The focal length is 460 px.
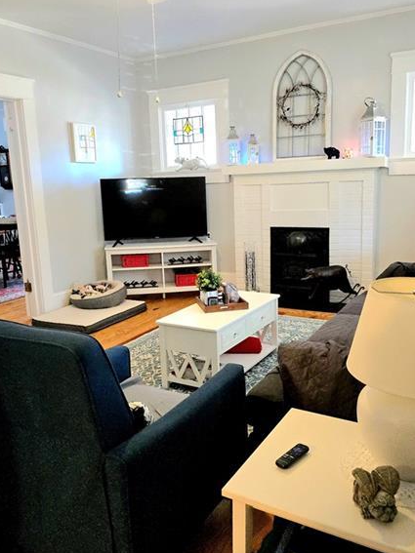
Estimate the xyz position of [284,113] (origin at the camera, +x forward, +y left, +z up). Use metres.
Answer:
(4.91, -0.82, 1.73)

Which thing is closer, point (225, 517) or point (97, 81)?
point (225, 517)

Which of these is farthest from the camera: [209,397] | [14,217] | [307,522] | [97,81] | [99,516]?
[14,217]

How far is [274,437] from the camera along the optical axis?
147cm

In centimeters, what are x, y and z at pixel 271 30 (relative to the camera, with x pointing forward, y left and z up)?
(472, -66, 251)

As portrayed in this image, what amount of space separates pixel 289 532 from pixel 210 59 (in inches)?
198

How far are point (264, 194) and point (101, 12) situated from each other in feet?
7.58

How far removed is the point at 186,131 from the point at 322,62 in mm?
1788

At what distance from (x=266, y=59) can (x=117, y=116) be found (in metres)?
1.84

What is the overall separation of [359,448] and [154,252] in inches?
165

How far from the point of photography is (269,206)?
5.05m

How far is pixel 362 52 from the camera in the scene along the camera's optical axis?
444 cm

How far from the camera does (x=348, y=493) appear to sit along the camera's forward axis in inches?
47.7

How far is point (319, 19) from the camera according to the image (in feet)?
14.6

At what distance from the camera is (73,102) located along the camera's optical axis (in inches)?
194

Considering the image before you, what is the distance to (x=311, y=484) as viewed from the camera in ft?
4.11

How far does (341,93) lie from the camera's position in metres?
4.59

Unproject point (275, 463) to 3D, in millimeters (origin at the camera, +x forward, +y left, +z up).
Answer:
(1331, -197, -539)

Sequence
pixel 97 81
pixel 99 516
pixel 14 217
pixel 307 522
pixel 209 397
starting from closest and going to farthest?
pixel 307 522
pixel 99 516
pixel 209 397
pixel 97 81
pixel 14 217

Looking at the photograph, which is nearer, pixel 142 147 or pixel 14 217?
pixel 142 147

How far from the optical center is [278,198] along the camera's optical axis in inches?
196

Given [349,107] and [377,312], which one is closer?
[377,312]

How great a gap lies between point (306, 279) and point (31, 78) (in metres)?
3.26
